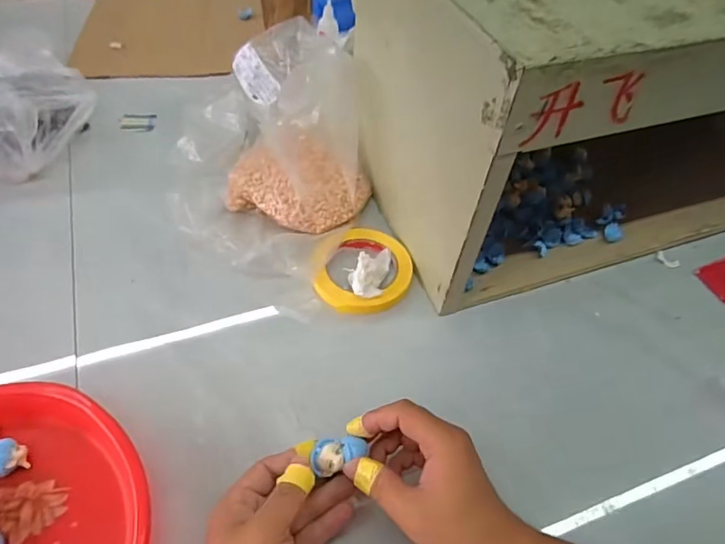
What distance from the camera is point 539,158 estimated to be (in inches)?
26.00

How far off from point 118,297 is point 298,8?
441 mm

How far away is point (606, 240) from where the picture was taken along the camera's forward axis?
1.923ft

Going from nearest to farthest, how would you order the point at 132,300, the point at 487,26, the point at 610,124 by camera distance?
the point at 487,26 → the point at 610,124 → the point at 132,300

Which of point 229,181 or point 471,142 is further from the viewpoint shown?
point 229,181

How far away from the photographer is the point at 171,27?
0.867 m

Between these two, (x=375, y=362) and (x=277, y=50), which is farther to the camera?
(x=277, y=50)

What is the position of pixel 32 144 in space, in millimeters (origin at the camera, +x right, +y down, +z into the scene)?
(-394, -152, 595)

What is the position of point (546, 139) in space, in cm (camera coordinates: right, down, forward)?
(13.8, -9.9, 37.4)

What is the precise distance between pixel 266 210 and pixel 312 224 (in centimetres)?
5.8

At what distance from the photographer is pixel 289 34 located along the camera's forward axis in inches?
25.02

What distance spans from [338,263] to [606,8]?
0.340 metres

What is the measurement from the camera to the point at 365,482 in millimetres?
357

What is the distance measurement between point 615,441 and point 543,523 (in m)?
0.106

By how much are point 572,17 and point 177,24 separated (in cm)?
74.5

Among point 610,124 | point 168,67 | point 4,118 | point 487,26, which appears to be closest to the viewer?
point 487,26

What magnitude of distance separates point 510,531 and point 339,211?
369 mm

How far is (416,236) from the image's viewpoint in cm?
54.4

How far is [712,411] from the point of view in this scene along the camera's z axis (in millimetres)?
476

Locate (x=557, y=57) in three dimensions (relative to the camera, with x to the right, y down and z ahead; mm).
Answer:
(127, -139, 323)

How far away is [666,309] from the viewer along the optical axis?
0.551 metres

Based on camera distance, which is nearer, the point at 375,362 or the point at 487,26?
the point at 487,26

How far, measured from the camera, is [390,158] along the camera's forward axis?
564mm
